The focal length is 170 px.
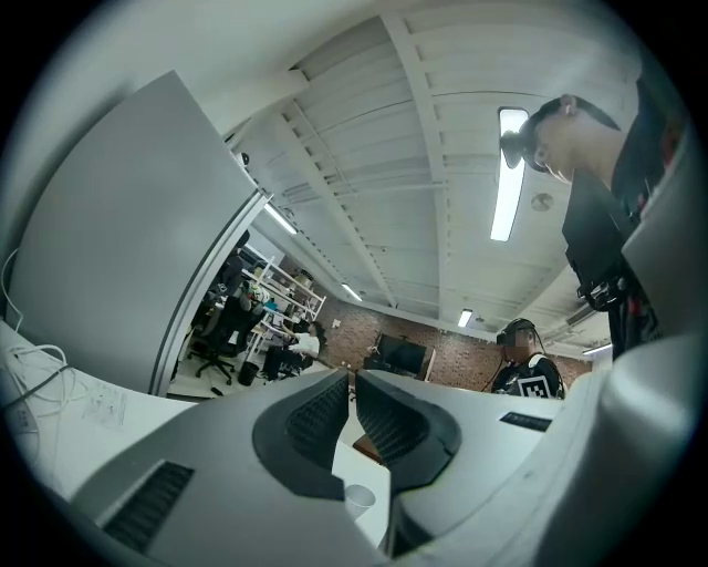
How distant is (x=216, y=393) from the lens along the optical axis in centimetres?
128.3

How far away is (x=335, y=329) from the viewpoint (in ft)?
16.08

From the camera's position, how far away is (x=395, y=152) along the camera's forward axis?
4.696 ft

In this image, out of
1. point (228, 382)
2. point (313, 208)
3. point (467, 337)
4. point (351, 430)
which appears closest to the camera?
point (228, 382)

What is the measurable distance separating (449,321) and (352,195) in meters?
4.27

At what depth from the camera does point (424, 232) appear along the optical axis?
2.29m

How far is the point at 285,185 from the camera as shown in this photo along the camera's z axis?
2.48 metres

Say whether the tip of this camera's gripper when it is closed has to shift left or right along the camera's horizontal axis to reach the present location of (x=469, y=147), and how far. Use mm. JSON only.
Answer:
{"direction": "right", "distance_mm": 1036}

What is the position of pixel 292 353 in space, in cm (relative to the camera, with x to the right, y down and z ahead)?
(-103.8, 119.4, 265.3)

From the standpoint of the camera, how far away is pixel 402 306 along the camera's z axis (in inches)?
189.29

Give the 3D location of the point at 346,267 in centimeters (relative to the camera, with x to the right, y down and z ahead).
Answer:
(-17.3, -45.2, 446.5)

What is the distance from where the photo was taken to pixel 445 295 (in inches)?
135.47

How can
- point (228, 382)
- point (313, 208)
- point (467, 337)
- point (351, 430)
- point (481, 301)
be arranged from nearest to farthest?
point (228, 382) → point (351, 430) → point (313, 208) → point (481, 301) → point (467, 337)

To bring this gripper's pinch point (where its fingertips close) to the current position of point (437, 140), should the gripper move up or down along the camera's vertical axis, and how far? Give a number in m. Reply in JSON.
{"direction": "up", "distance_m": 1.258}

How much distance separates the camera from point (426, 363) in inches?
158.97

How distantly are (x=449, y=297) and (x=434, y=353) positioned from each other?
165.0cm

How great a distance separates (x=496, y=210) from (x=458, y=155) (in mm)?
632

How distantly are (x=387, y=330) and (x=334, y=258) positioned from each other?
2512 millimetres

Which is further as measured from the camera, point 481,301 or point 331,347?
point 331,347

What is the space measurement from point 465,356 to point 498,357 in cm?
101.4

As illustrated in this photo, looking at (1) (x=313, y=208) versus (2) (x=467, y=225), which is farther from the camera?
(1) (x=313, y=208)

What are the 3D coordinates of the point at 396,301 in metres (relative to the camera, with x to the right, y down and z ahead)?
(1.280, 0.519, 4.833)

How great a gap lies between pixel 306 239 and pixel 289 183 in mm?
1597

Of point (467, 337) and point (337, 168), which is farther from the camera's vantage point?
point (467, 337)

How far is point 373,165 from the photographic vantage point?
167.3 cm

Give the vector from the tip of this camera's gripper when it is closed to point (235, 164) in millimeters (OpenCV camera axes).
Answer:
(-387, -439, 292)

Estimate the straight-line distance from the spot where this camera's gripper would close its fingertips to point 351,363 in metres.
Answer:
4.86
